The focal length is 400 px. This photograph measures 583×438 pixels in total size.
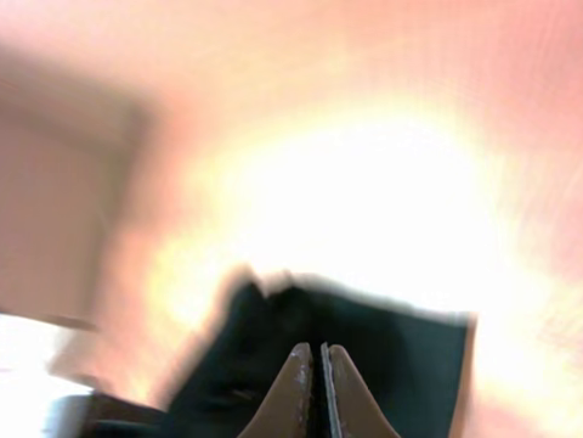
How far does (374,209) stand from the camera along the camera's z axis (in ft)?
1.154

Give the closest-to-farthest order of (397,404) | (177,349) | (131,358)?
(397,404) → (177,349) → (131,358)

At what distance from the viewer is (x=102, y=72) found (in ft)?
2.479

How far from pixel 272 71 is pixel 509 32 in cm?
31.9

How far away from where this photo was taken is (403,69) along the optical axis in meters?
0.362

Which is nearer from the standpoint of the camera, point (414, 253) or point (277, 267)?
point (414, 253)

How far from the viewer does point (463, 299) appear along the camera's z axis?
27.2 cm

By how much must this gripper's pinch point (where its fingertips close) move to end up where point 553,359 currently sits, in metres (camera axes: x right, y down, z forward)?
(0.149, 0.050, 0.128)

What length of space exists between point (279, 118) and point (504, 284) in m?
0.337

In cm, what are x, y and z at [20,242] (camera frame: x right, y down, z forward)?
(-54.2, 4.7, 83.3)

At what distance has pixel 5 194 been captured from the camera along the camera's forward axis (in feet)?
2.686

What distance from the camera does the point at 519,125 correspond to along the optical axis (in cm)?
26.8

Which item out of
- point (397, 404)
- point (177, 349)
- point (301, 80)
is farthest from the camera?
point (177, 349)

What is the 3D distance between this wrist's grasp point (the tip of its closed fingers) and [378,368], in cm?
24.2

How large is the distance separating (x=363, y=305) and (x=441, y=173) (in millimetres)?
129

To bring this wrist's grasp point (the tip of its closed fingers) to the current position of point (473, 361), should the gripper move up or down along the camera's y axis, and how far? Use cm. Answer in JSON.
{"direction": "down", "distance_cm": 6.3}

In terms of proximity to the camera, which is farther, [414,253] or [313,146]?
[313,146]

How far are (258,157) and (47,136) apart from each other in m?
0.585

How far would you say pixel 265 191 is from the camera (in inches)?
19.10

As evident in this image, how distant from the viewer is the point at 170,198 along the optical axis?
0.688 metres

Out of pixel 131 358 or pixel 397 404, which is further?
pixel 131 358

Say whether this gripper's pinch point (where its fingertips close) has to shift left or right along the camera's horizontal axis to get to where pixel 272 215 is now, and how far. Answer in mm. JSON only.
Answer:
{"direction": "left", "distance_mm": 29}

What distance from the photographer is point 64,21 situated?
0.580 m

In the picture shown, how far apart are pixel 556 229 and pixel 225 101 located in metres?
0.508

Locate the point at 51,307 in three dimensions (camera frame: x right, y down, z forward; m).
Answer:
(-0.500, 0.185, 0.866)

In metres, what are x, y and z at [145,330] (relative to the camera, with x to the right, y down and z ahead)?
(-0.231, 0.177, 0.648)

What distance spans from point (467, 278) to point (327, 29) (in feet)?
1.049
